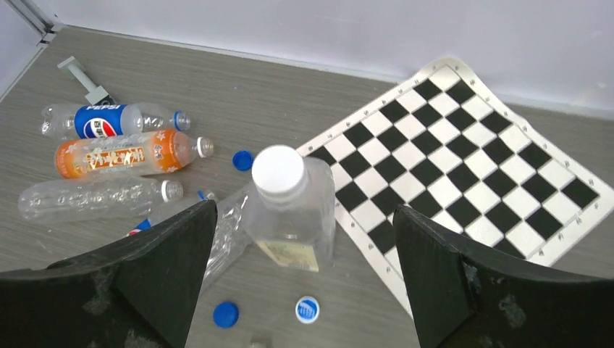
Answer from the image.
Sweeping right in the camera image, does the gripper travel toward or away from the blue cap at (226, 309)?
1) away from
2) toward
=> 1) away from
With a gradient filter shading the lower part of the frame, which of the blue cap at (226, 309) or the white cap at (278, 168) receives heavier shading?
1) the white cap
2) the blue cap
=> 2) the blue cap
